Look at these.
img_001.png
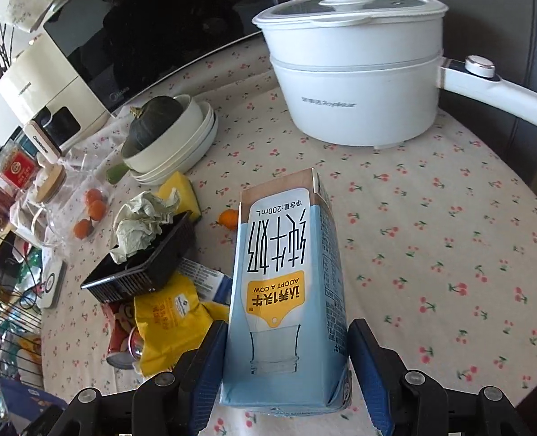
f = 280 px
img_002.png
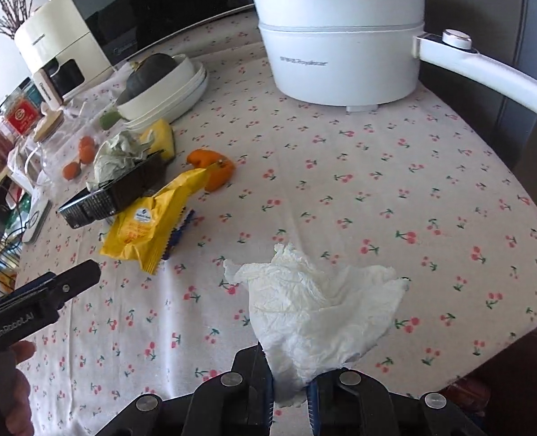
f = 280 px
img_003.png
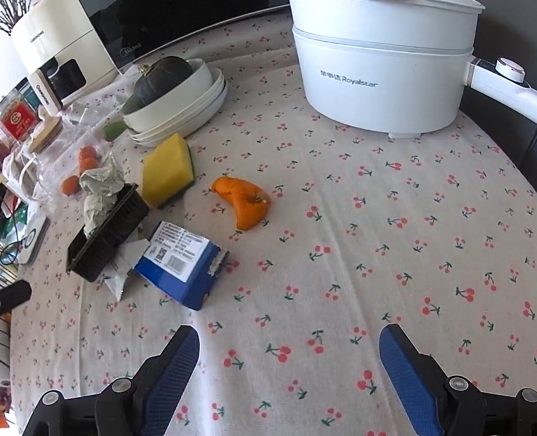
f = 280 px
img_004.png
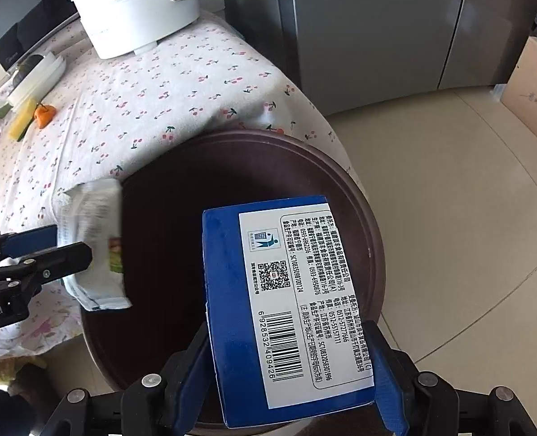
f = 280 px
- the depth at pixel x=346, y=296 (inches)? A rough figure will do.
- Roughly 4in.
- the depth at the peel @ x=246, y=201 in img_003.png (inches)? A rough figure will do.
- Roughly 10in.
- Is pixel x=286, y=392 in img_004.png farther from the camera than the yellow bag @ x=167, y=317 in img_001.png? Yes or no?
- No.
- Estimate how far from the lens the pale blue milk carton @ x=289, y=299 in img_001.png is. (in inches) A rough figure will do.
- Roughly 4in.
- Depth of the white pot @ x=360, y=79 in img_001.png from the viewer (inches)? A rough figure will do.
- Roughly 10in.
